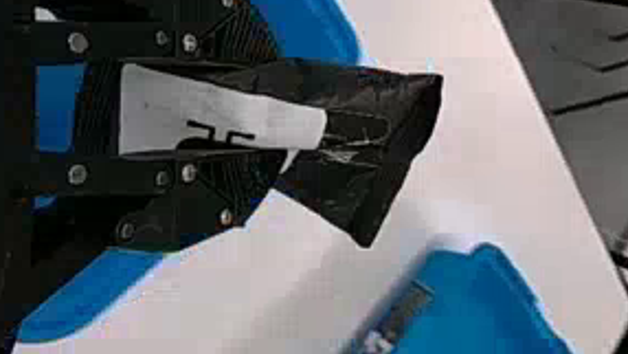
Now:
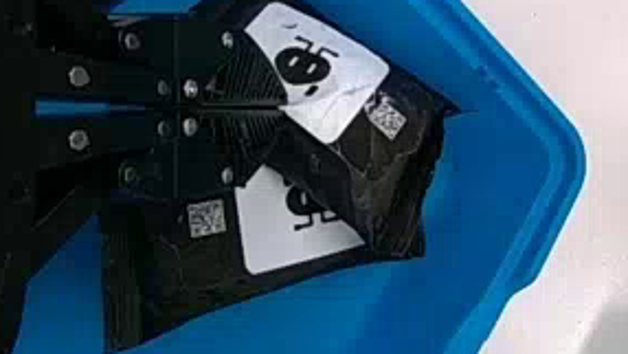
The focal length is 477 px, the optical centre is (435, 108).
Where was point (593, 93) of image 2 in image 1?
[410, 27]
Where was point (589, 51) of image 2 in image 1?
out of view
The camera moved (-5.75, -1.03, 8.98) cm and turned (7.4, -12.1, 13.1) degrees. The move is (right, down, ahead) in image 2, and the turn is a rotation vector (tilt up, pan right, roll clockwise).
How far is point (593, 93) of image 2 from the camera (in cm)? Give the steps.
Match in image 1: (410, 27)
Lens distortion: small
Without the rotation = (410, 27) rotated by (-7.4, 12.1, -13.1) degrees = (500, 85)
Disparity in x = 500 − 593 = -93 px
Pixels from centre = 500 − 435 = 65 px
Depth = (focal length × move right − pixels from centre × move ahead) ÷ disparity = (477 × (-5.75) − 65 × 8.98) ÷ (-93) = (-2742.75 − 583.7) ÷ (-93) = -3326.45 ÷ (-93) = 35.8 cm
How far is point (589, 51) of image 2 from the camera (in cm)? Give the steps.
Match in image 1: out of view, so can't triangulate
Depth ≈ 35.6 cm
